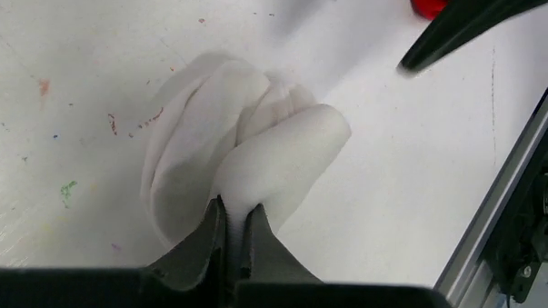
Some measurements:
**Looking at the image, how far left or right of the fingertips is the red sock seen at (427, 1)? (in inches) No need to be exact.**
right 5 in

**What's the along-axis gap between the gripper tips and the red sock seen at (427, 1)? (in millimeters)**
156 mm

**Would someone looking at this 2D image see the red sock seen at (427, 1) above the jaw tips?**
yes

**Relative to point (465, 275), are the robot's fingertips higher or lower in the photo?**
higher

